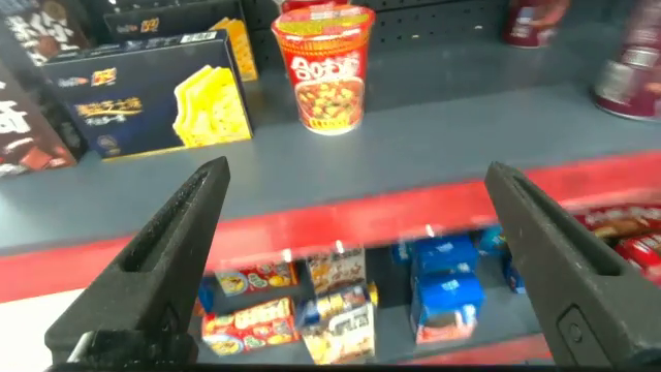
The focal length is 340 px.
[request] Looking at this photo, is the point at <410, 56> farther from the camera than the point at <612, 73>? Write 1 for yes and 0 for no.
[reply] 1
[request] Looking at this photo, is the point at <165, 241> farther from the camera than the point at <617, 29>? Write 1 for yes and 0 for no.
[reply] 0
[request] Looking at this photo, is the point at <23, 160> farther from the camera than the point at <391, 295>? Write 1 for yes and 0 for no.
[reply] 0
